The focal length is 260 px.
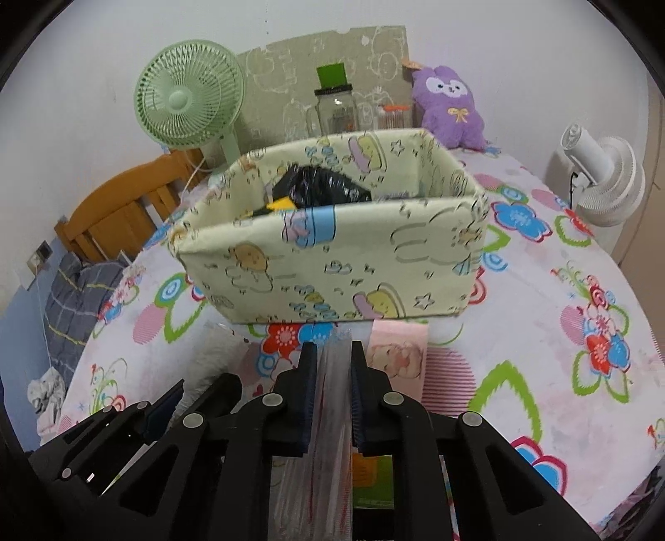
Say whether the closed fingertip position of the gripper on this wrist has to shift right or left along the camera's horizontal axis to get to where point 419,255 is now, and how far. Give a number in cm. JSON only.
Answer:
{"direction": "right", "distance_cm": 4.8}

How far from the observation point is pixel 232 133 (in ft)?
1.44

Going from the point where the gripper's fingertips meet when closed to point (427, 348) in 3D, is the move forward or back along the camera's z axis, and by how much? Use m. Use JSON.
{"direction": "forward", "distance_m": 0.030}

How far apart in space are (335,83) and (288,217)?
40.5 centimetres

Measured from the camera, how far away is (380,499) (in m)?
0.09

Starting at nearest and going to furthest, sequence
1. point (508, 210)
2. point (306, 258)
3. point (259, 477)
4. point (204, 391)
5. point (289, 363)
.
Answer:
point (259, 477), point (204, 391), point (306, 258), point (289, 363), point (508, 210)

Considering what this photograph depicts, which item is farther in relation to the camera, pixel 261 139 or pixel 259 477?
pixel 261 139

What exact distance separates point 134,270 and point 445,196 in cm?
44.3

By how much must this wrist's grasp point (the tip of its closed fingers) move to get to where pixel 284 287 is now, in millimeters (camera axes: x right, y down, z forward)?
(-30, -35, 31)

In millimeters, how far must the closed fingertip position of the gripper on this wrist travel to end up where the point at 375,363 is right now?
41

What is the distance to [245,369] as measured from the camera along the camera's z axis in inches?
7.17

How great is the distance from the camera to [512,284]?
0.600 ft

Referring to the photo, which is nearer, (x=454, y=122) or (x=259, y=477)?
(x=259, y=477)

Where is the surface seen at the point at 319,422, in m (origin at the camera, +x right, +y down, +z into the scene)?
(-0.005, 0.063, 0.105)

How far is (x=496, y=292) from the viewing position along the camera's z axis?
0.596 ft

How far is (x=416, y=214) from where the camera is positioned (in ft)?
0.38

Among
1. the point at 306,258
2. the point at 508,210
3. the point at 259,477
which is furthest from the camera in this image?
the point at 508,210

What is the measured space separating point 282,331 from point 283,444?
0.14 m

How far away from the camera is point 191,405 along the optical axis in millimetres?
98

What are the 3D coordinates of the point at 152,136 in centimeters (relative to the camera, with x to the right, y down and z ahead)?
(-34.0, -28.4, 33.7)

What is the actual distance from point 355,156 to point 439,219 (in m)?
0.15

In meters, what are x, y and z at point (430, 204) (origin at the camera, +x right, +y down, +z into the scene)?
(0.048, -0.039, 0.113)

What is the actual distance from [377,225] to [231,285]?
102 mm

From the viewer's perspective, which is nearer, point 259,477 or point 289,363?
point 259,477

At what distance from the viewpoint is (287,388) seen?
87 mm

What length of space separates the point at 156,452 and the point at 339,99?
0.50 meters

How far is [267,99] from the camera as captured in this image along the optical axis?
478 millimetres
